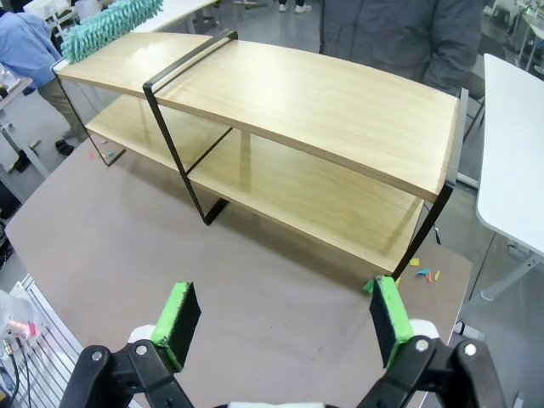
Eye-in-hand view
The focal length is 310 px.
Work out how far pixel (75, 325) is from the camera's viewpoint. Give it in cm. Tell me briefly.
Answer:
The depth of pixel (75, 325) is 55.1 centimeters.
Which is nearer to the camera, would you say: pixel (186, 261) or pixel (327, 315)? Answer in a sentence.
Answer:
When pixel (186, 261) and pixel (327, 315) are compared by distance to the camera, the closer is pixel (327, 315).
How far off is pixel (297, 84) from whoever took this picture? Give it in cm. Answer in a sentence.
Answer:
In this image, the depth of pixel (297, 84) is roughly 39.2 centimeters.
How far is pixel (286, 195) located from pixel (327, 315)? Give it in cm. Tell me briefly.
Answer:
Going straight from pixel (286, 195) to pixel (327, 315) covers 23.6 centimeters.
Tell me the distance from the viewpoint to pixel (421, 95). Give it in cm. Tell me briefly.
Answer:
Along the camera's viewing axis, pixel (421, 95) is 37.0 centimeters out.
